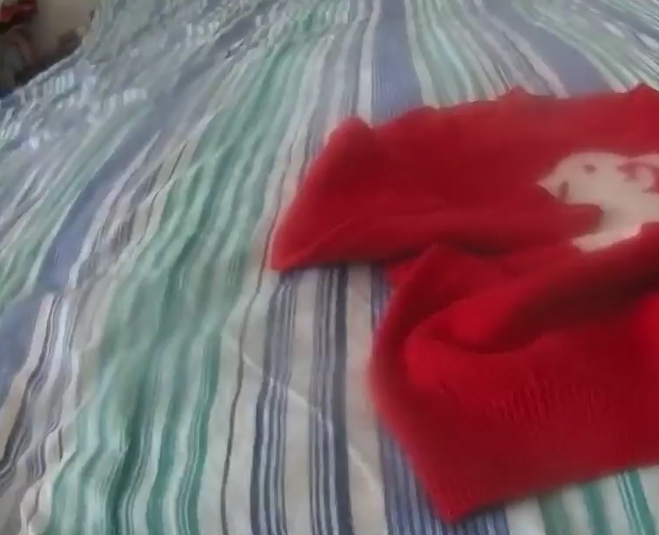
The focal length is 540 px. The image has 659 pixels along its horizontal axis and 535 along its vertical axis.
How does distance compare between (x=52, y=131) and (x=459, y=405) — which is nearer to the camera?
(x=459, y=405)

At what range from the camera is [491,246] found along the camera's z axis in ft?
1.022

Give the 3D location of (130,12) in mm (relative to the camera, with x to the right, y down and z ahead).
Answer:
(-611, -782, 1423)

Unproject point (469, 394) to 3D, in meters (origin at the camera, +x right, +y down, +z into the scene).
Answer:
(0.065, 0.058, 0.241)

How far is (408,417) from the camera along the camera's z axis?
235 mm

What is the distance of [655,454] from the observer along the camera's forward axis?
7.60 inches

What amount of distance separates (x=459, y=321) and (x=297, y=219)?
132 millimetres

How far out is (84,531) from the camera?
0.722 ft

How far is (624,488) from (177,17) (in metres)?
1.458

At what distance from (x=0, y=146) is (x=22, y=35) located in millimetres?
1326

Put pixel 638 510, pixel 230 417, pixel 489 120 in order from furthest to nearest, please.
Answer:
pixel 489 120 > pixel 230 417 > pixel 638 510

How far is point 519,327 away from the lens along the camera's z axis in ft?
0.821

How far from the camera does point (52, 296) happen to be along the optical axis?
38.7 cm

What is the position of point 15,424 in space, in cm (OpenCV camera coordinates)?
(-20.3, 8.5, 29.2)

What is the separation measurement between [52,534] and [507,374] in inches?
9.43

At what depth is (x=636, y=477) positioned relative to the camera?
19.1cm

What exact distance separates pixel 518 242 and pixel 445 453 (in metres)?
0.148

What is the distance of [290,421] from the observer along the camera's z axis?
0.250 metres

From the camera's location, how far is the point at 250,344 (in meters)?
0.298

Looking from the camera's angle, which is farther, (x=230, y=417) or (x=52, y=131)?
(x=52, y=131)

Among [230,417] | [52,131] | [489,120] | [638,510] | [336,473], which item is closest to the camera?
[638,510]

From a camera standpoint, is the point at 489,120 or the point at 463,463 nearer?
the point at 463,463

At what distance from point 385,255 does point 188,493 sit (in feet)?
0.579
